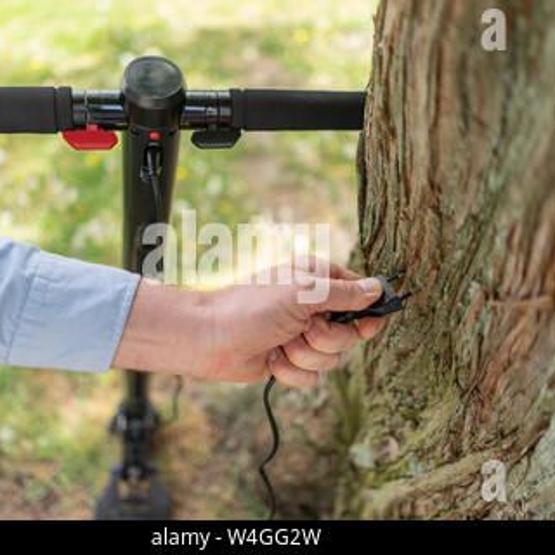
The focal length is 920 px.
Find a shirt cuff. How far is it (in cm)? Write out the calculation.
Pixel: (73, 314)
Edge pixels: (16, 365), (125, 271)
Span in the image = sqrt((125 - 16)^2 + (365 - 271)^2) = 144 px
Real span: about 10.5 cm
Depth = focal length * real span / span in the image = 920 * 10.5 / 144 = 67.1 cm
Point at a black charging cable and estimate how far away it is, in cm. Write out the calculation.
Pixel: (340, 318)
Edge pixels: (267, 519), (396, 274)
Span in the image = sqrt((396 - 267)^2 + (519 - 274)^2) = 277 px
Real span: about 19.2 cm
Depth = focal length * real span / span in the image = 920 * 19.2 / 277 = 63.8 cm
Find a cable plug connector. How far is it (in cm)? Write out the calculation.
Pixel: (378, 306)
Edge pixels: (332, 321), (411, 292)
Span in the image = sqrt((411 - 332)^2 + (321 - 292)^2) = 84 px
Real span: about 5.9 cm
Depth = focal length * real span / span in the image = 920 * 5.9 / 84 = 64.6 cm
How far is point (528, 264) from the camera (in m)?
0.53
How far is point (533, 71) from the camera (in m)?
0.48
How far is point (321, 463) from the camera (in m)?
0.88
